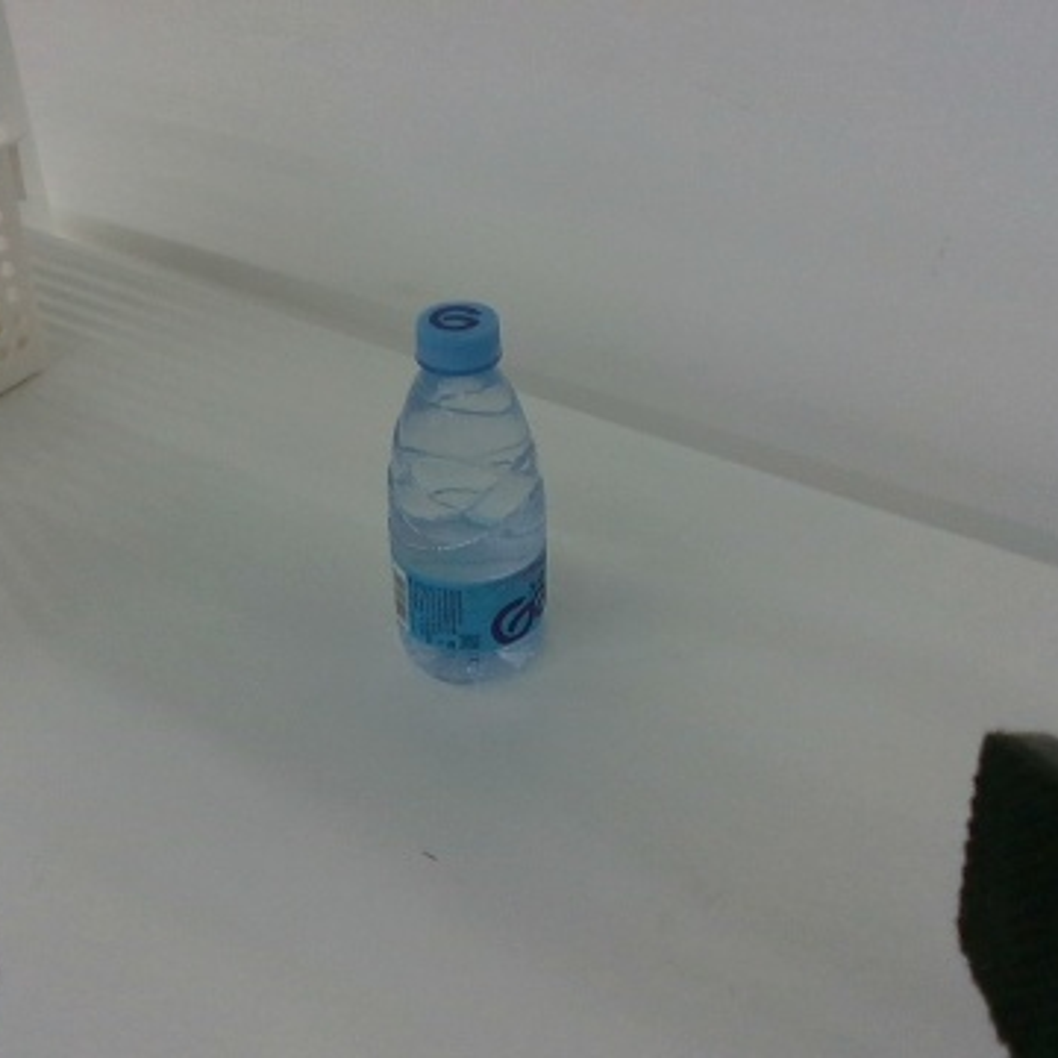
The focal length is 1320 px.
Measured from the camera, the bottle at (462,468) is five hundred twenty millimetres away.
The width of the bottle at (462,468) is sixty-two millimetres.
The estimate for the length of the bottle at (462,468) is one hundred sixty-two millimetres.
